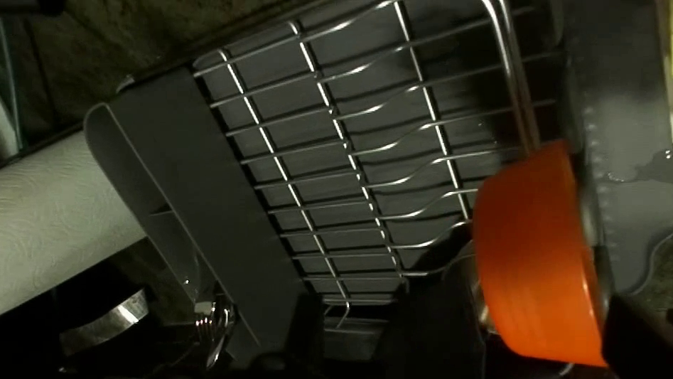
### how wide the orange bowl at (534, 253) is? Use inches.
2.0 in.

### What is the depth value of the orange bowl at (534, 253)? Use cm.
23.2 cm.

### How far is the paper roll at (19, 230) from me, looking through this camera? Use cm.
54.3 cm.

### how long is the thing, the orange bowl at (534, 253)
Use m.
0.099 m.

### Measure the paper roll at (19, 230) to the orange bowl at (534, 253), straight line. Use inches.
21.0 in.

